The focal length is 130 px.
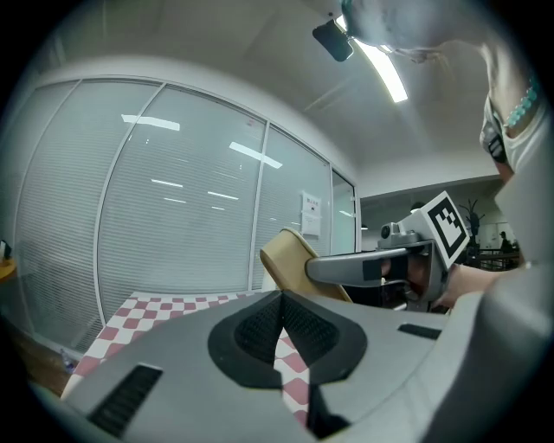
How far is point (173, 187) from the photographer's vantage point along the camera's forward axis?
691mm

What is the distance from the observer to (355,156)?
7.868 feet

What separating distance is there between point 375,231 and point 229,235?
5.29 m

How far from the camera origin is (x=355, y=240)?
7.126ft

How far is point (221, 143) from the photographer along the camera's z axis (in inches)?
34.89

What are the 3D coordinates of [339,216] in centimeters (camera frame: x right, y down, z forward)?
(92.8, -11.0, 189.1)

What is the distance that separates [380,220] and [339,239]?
3752mm

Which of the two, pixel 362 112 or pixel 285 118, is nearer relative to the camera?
pixel 285 118

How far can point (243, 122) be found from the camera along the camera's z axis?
1.01 m

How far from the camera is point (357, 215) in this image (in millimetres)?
2224

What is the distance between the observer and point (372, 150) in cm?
208.0

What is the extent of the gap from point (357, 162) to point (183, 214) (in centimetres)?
305.1

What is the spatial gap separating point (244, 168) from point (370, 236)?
5247 mm

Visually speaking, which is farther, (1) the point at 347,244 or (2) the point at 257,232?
(1) the point at 347,244

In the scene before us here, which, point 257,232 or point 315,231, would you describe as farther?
point 315,231

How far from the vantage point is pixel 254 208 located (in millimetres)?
1022

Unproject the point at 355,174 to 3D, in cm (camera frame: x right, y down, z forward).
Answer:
(151.0, -98.4, 228.7)

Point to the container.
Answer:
(290, 256)
